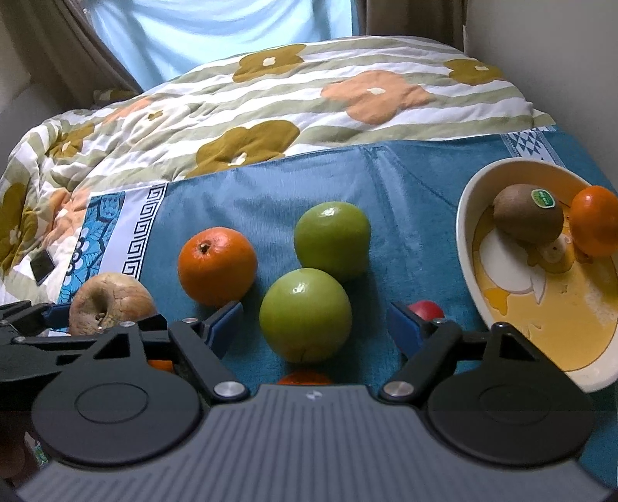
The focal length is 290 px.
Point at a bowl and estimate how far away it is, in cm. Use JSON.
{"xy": [516, 170], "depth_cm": 19.9}
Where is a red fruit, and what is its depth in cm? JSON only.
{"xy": [425, 309], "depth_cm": 15.5}
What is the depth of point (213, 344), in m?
0.10
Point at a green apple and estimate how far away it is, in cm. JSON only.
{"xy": [305, 311], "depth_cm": 13.6}
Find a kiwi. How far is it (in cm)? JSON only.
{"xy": [526, 211], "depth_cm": 16.4}
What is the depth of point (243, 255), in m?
0.19
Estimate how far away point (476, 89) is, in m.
0.64
